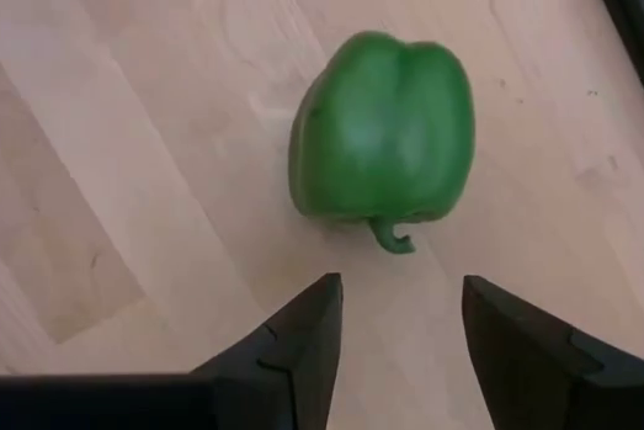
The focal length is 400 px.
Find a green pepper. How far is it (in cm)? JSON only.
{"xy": [383, 125], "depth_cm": 14.3}
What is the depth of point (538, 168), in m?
0.225
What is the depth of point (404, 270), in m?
0.217
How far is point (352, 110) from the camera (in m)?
0.144
